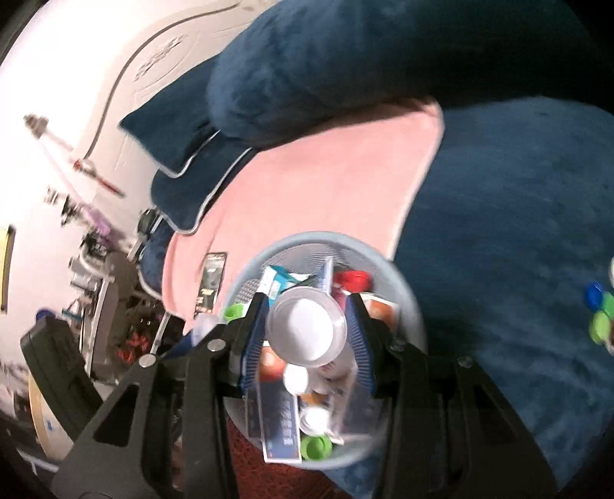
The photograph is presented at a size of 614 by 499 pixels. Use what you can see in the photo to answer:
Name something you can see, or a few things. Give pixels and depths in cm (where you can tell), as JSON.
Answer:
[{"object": "pink towel", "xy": [326, 173], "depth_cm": 38.4}, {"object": "grey-blue mesh basket", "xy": [319, 235]}, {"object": "clear plastic cup", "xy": [307, 330]}]

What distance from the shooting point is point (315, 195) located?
379 mm

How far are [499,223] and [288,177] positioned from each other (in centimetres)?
36.5

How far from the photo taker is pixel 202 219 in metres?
0.54

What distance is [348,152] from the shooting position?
37.4 cm

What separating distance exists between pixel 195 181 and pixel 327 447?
59.1 centimetres

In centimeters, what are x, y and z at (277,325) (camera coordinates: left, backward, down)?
(1.4, -11.8, 3.6)

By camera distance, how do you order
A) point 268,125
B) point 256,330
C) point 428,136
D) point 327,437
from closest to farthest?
point 256,330, point 327,437, point 428,136, point 268,125

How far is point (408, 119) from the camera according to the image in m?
0.32

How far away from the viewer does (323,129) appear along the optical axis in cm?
43.8

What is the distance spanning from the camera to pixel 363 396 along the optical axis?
0.14 m

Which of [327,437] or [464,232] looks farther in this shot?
[464,232]

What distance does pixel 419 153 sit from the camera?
294 mm

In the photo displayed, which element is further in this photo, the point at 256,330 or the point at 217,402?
the point at 256,330

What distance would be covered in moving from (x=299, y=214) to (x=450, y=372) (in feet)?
1.12

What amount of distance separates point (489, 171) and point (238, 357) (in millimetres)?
340

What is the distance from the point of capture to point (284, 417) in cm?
15.8

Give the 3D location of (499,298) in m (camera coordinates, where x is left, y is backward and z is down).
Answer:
(-0.194, -0.171, 0.043)
